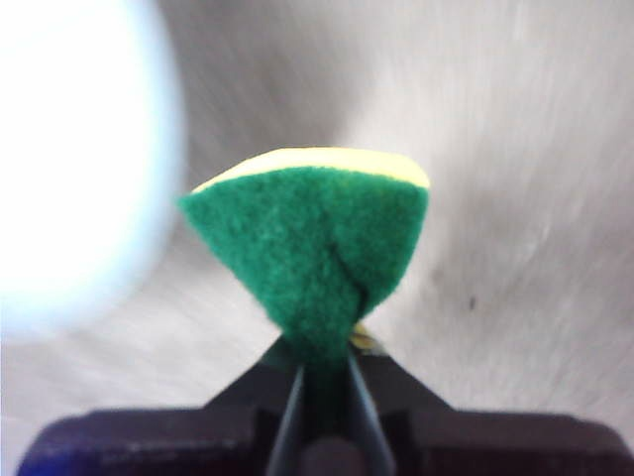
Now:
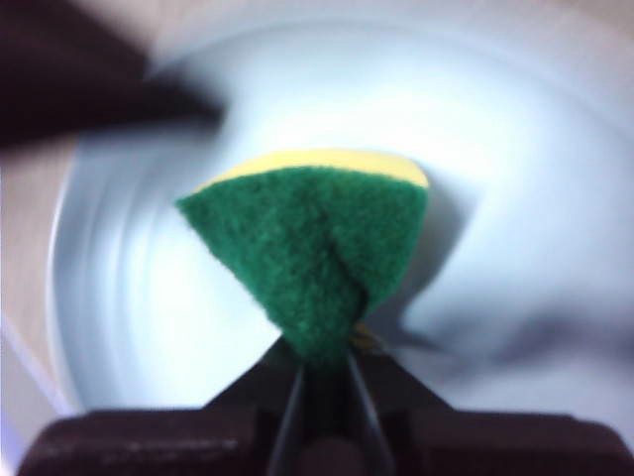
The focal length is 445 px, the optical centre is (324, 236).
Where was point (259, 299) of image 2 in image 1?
moved
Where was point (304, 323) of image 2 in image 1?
moved
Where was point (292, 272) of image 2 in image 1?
moved
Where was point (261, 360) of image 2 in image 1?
on the gripper
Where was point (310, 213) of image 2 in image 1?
moved
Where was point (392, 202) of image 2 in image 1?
moved
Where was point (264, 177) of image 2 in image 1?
moved
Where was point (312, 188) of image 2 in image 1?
moved
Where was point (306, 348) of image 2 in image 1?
on the gripper
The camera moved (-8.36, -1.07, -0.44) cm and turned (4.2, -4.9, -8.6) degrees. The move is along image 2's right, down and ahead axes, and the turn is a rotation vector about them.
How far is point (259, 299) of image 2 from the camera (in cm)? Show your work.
Match in image 1: it moved, so can't triangulate
Estimated depth ≈ 10.7 cm
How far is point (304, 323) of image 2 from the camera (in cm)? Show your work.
Match in image 1: it moved, so can't triangulate
Estimated depth ≈ 10.4 cm
